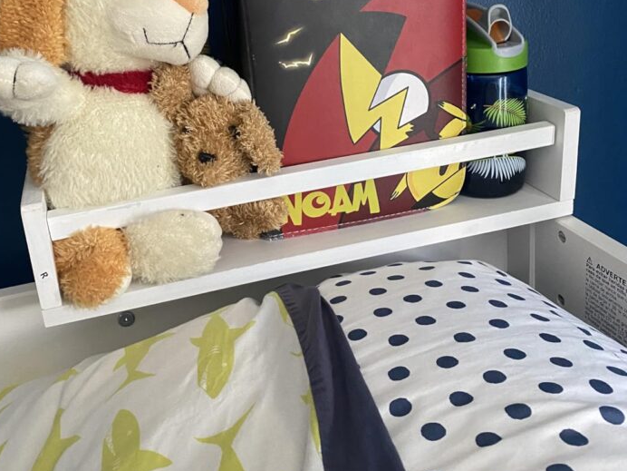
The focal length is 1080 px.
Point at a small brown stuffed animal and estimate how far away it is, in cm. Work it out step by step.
Position in the image: (229, 158)
Edge pixels: (201, 96), (268, 234)
Size in pixels = sqrt((268 - 201)^2 + (234 - 96)^2) = 153 px
True size: about 11.5 cm
Depth = focal length * true size / size in pixels = 1080 * 11.5 / 153 = 81.2 cm
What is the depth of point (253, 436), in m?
0.67
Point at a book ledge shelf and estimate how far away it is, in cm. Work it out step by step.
Position in the image: (327, 245)
Edge pixels: (35, 268), (573, 161)
Size in pixels = sqrt((573 - 35)^2 + (268 - 161)^2) = 549 px
True size: about 43.0 cm
Depth = focal length * true size / size in pixels = 1080 * 43.0 / 549 = 84.6 cm
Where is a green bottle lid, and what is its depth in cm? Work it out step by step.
Position in the image: (495, 52)
Edge pixels: (467, 45), (526, 59)
Size in pixels = sqrt((526 - 467)^2 + (59 - 45)^2) = 61 px
True size: about 5.0 cm
Depth = focal length * true size / size in pixels = 1080 * 5.0 / 61 = 88.5 cm
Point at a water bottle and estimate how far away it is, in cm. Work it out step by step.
Position in the image: (495, 95)
Edge pixels: (495, 4), (496, 196)
Size in pixels = sqrt((496 - 495)^2 + (196 - 4)^2) = 192 px
True size: about 15.7 cm
Depth = focal length * true size / size in pixels = 1080 * 15.7 / 192 = 88.3 cm
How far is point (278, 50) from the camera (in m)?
0.82
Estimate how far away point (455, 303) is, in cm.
75.4
